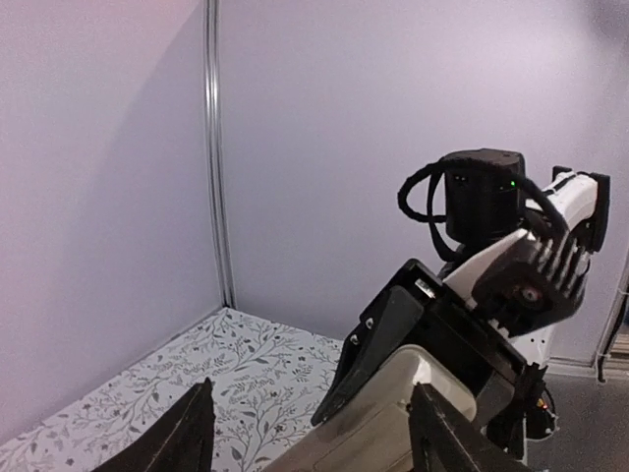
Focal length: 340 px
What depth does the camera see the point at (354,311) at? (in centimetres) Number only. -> 81.0
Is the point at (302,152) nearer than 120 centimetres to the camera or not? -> yes
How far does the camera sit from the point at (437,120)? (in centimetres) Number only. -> 61.0
